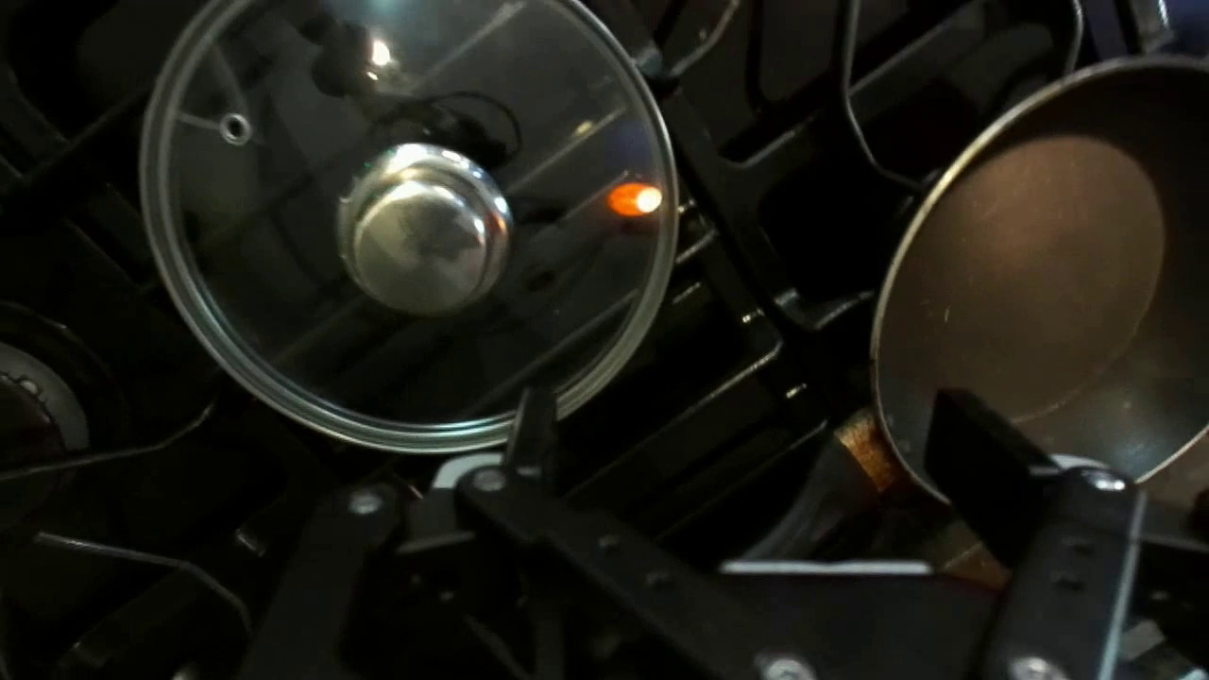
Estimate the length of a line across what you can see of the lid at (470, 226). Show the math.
Physical size ≈ 19.3 cm
Endpoints: (147, 226), (675, 226)
Size in the image = 675 − 147 = 528 px
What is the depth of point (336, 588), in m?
0.09
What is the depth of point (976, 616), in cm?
8.7
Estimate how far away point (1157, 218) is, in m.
0.33
